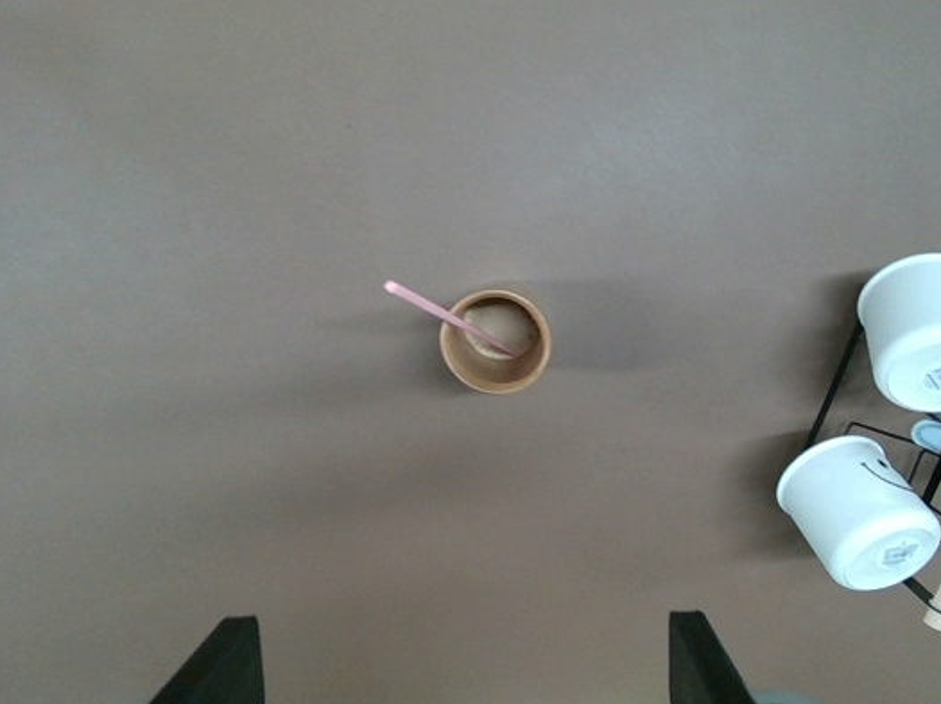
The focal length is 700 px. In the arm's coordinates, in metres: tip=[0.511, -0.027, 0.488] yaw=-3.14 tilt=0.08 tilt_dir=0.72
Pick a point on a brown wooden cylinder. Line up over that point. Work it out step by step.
Brown wooden cylinder: at (495, 343)
Spot straight below the gripper: (525, 358)
Offset right in the image ≈ -0.026 m
Offset up in the image ≈ 0.010 m
Image right, in the arm's axes = (cos(yaw), sin(yaw)) = (cos(-3.14), sin(-3.14)) = (-1.000, -0.002)
Image up, in the arm's axes = (-sin(yaw), cos(yaw)) = (0.002, -1.000)
Move = offset right * image right + offset up * image up = -0.026 * (-1.000, -0.002) + 0.010 * (0.002, -1.000) = (0.026, -0.010) m
New position = tip + move = (0.511, -0.027) + (0.026, -0.010) = (0.537, -0.037) m
Distance to move = sqrt(0.026^2 + (-0.010)^2) = 0.028 m
Lined up already (within 0.02 m)? 0.028 >= 0.02, so no
